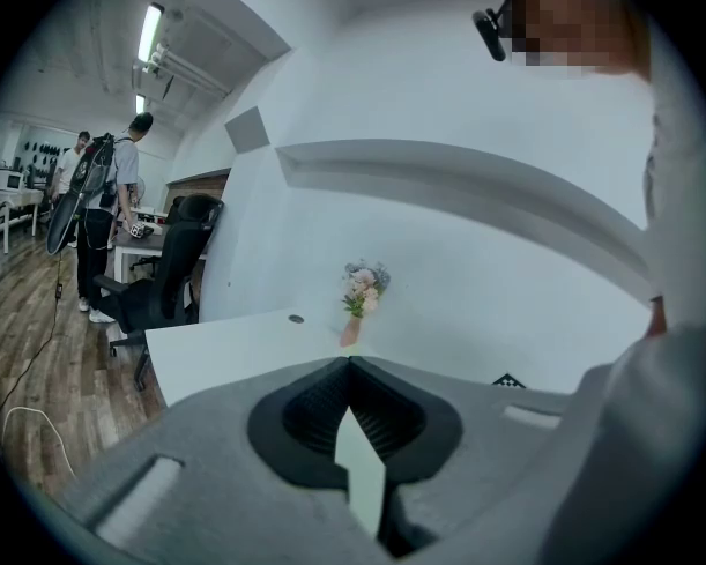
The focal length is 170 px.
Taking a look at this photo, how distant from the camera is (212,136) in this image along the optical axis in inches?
56.46

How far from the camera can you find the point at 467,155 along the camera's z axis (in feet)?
1.270

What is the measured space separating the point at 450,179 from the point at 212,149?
95.26 inches

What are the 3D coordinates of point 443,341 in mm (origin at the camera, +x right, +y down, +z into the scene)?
(311, 205, 551)

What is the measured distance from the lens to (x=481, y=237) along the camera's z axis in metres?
0.493

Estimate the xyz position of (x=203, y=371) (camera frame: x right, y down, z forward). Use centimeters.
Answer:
(-33.7, 20.7, 30.0)

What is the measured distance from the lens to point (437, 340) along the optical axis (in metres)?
0.560

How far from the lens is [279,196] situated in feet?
2.793

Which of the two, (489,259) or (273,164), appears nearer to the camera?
(489,259)

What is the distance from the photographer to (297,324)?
679 mm

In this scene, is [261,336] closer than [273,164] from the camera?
Yes

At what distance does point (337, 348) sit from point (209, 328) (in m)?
0.432

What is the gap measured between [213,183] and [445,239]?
2.315 m

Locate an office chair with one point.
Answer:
[171,270]

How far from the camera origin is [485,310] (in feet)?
1.611

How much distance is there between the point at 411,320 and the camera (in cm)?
60.1

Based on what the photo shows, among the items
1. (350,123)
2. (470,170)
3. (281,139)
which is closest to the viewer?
(470,170)

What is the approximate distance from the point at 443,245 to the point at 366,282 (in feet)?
0.970
